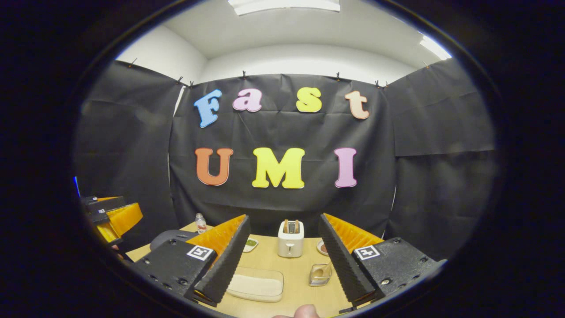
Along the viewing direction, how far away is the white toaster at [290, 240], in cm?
Around 57.3cm.

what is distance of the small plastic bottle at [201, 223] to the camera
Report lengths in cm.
The small plastic bottle at [201, 223] sits about 65.6cm away.

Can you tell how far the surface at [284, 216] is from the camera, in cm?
The camera is 95.5cm from the surface at [284, 216].

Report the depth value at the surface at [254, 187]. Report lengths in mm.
Looks like 990mm.

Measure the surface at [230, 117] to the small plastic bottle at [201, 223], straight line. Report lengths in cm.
It's about 89.5cm.

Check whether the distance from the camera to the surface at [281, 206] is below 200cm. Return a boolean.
true

